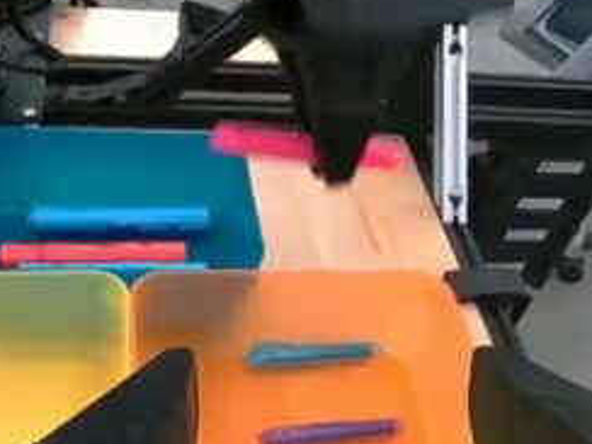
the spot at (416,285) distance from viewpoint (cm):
47.0
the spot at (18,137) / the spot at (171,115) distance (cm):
15.8
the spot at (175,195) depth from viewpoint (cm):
53.6
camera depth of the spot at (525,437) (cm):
8.8
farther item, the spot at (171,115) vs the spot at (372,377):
spot at (171,115)
